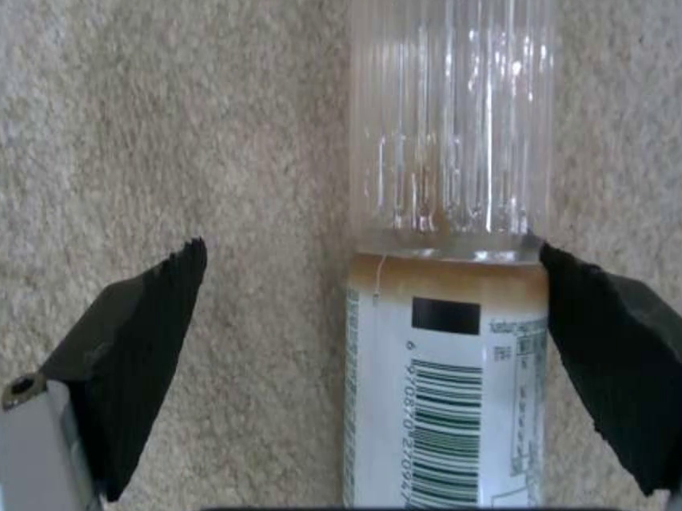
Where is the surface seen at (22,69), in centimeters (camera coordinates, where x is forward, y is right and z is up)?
(11.9, -10.0, 4.4)

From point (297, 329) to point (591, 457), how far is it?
0.327 feet

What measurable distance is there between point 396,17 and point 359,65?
16 millimetres

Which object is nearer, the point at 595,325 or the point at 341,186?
the point at 595,325

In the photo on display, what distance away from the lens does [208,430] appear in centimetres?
12.3

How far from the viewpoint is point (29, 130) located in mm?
120

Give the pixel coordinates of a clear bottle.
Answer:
(450, 128)

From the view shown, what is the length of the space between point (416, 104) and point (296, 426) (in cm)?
8.6

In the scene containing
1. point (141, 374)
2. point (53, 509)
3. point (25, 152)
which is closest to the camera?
point (53, 509)

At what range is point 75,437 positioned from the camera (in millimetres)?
65

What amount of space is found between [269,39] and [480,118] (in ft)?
0.23

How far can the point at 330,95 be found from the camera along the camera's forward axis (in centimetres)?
12.2

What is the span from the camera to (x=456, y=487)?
0.09 m

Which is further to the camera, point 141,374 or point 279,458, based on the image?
point 279,458

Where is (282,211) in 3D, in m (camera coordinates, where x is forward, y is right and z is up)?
(0.122, -0.018, 0.011)

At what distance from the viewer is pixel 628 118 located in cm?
12.4

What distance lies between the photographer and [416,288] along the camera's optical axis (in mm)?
86

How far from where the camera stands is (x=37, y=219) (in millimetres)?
120
